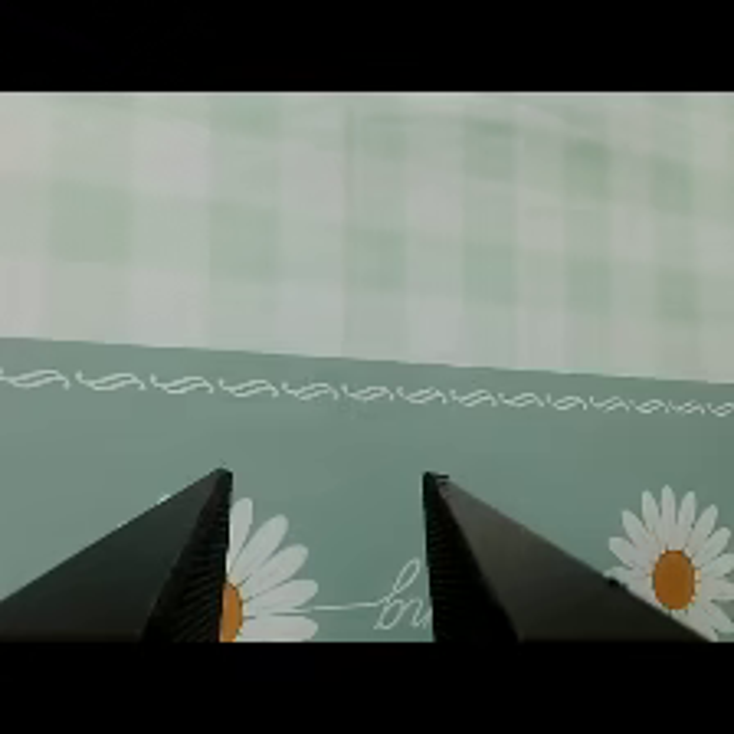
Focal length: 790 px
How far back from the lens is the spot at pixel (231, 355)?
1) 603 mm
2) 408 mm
2)
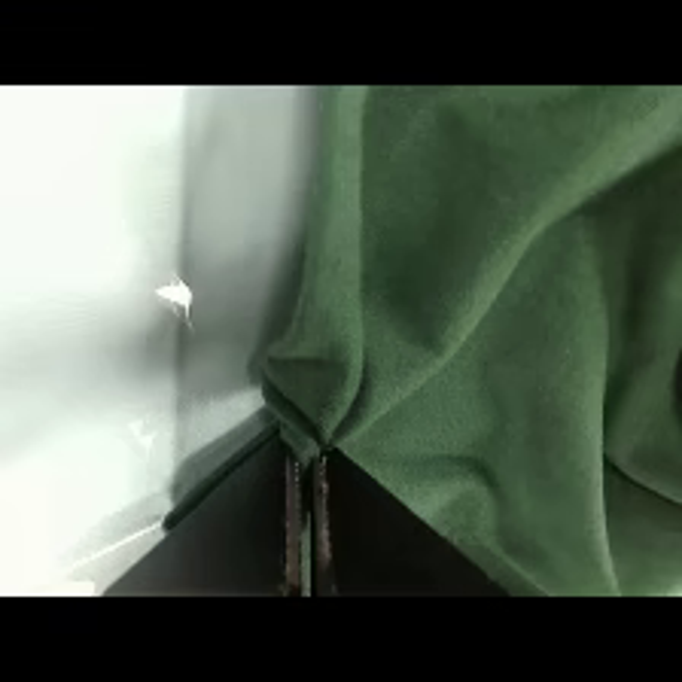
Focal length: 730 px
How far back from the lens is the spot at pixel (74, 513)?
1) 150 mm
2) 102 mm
1)
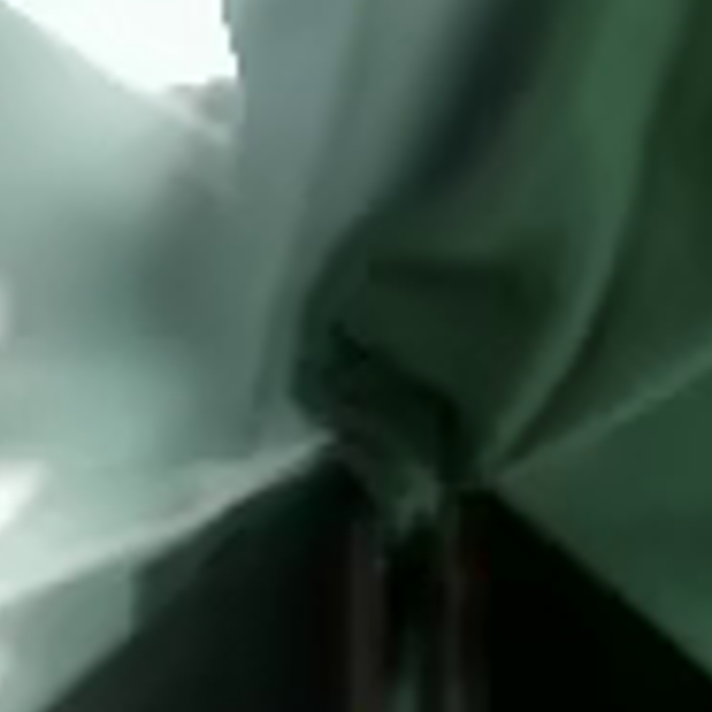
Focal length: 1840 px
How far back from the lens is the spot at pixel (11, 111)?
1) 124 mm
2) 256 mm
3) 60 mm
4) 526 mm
1)
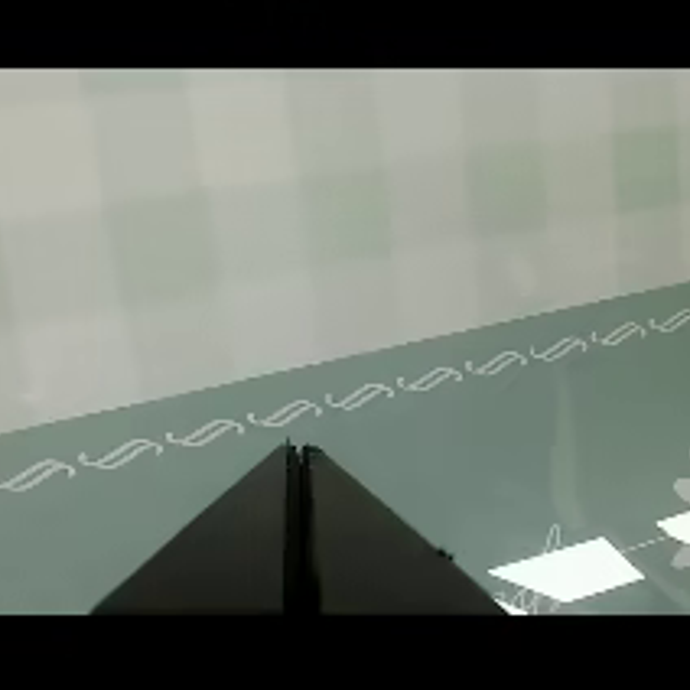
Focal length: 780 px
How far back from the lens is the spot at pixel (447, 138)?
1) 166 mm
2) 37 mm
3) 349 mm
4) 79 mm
3)
